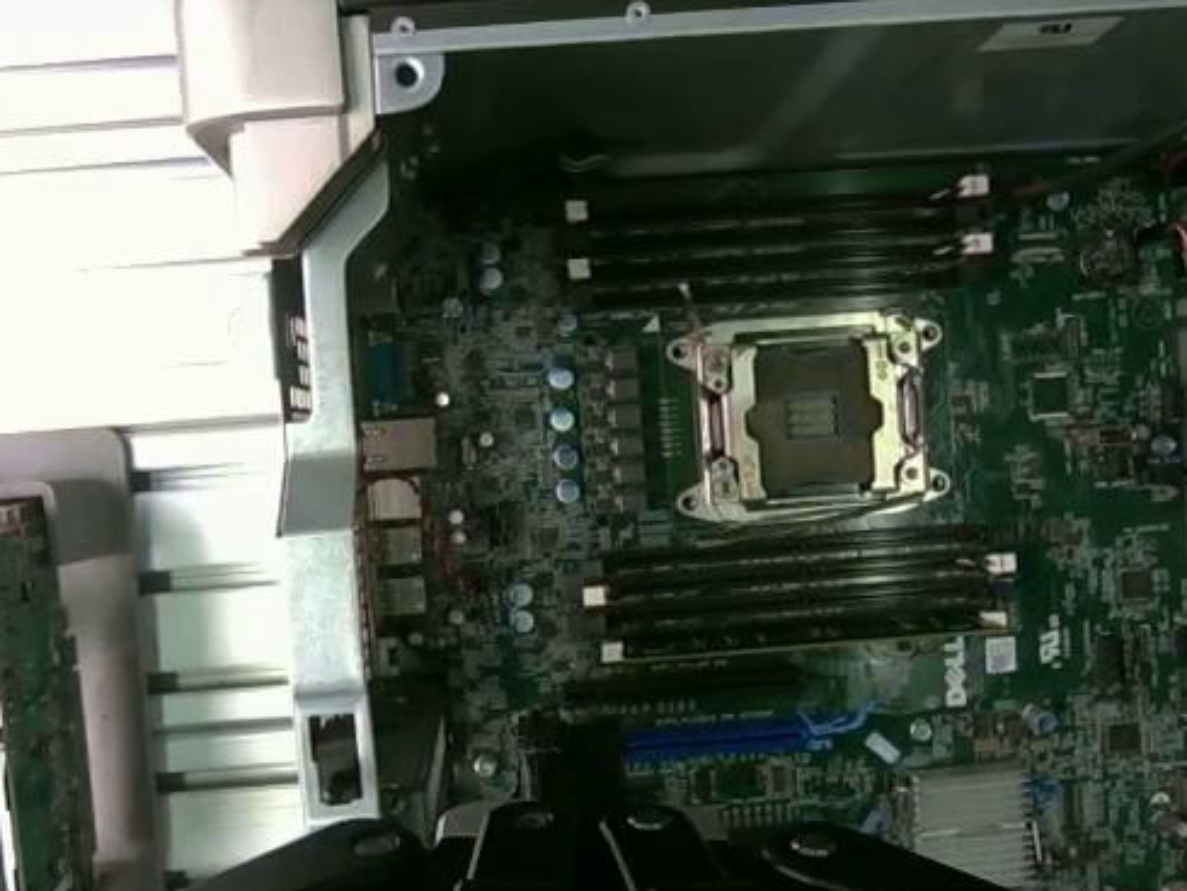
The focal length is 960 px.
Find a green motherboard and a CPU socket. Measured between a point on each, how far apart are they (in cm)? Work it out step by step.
Green motherboard: pixel (875, 596), depth ≈ 35.1 cm
CPU socket: pixel (812, 424), depth ≈ 34.9 cm
Offset across the image ≈ 6.8 cm
Depth offset = 35.1 − 34.9 = 0.2 cm
Straight-line distance = √(offset across the image² + depth offset²) = √(6.8² + 0.2²) = 6.8 cm
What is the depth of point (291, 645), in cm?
20.2
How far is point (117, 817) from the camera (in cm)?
36.7
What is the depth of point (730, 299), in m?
0.348
